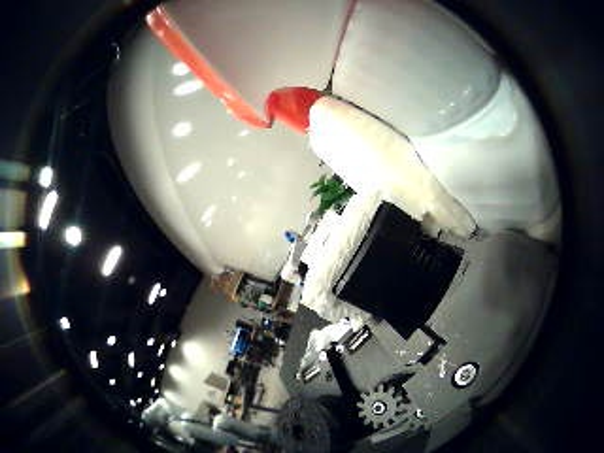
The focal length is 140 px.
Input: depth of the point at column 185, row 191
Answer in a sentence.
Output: Along the camera's viewing axis, the point at column 185, row 191 is 43.3 in out.
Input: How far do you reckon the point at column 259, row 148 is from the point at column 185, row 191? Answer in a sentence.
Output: The distance separating the point at column 259, row 148 and the point at column 185, row 191 is roughly 39.0 in.
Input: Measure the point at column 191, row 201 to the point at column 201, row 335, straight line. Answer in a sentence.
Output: Going straight from the point at column 191, row 201 to the point at column 201, row 335 covers 239.0 in.
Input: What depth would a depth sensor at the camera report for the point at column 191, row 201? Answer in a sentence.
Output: The distance from the camera to the point at column 191, row 201 comes out to 46.6 in.
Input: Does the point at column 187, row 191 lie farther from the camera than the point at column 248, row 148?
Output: yes
